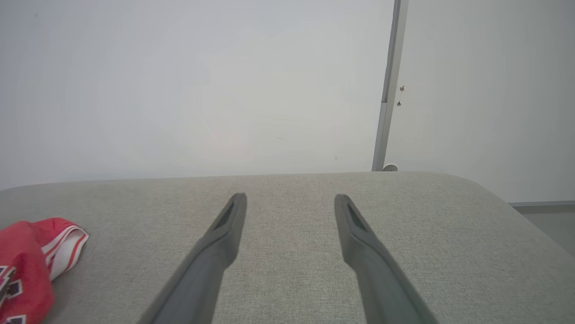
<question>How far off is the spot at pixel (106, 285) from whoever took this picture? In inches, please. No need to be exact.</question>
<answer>9 in.</answer>
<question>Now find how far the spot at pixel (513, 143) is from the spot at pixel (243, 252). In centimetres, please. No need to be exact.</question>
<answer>82 cm.</answer>
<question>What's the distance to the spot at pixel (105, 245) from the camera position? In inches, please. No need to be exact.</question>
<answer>11 in.</answer>
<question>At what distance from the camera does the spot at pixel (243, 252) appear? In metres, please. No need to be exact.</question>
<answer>0.25 m.</answer>
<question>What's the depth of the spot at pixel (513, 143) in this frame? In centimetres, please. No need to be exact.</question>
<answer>63 cm.</answer>
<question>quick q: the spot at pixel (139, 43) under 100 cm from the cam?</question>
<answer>Yep.</answer>
